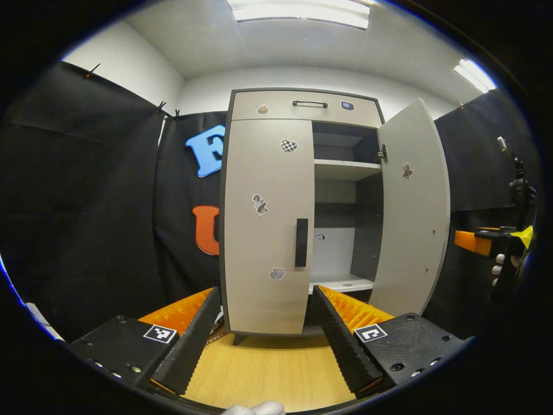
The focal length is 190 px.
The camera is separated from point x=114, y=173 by 62.3 cm.
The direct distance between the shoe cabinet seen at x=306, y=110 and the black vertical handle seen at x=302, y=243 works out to 45.2 cm.
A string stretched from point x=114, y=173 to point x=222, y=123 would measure 68.8 cm.
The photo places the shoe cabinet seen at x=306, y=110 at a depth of 49.9 cm.
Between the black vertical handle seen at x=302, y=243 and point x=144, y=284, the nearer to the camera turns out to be the black vertical handle seen at x=302, y=243.
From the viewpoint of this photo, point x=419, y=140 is 30.6 cm away.
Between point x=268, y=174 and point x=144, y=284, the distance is 95.0 cm.
